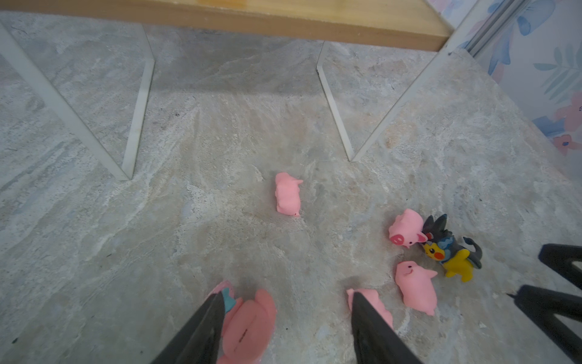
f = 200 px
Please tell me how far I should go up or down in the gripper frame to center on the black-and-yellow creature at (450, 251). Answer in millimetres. It's 69 mm down.
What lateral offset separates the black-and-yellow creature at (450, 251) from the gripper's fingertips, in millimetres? 174 mm to the right, more or less.
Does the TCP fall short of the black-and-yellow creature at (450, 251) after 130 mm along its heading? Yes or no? no
